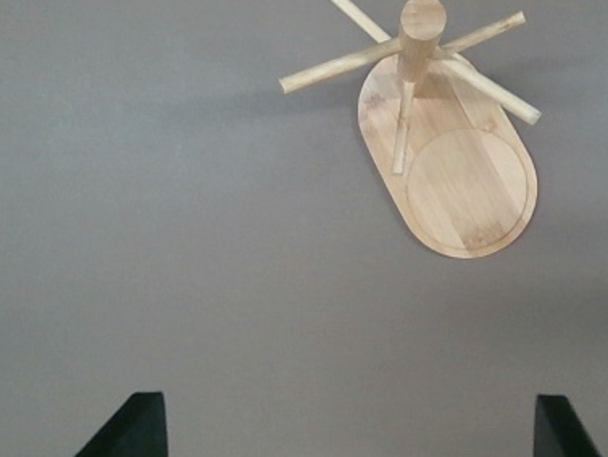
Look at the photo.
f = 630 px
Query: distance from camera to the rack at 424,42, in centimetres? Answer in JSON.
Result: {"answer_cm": 32.8}
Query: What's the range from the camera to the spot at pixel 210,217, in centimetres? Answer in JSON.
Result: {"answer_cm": 64.4}
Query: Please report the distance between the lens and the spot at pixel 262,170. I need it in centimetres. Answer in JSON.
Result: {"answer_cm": 63.3}
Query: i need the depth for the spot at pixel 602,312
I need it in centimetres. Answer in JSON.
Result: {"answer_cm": 60.2}
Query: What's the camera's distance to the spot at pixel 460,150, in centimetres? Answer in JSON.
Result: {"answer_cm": 59.5}
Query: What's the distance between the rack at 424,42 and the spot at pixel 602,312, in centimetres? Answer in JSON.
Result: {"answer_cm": 40.7}
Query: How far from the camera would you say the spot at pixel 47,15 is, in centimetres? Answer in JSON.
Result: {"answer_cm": 64.5}
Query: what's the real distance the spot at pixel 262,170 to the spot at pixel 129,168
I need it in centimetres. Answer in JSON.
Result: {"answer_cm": 13.2}
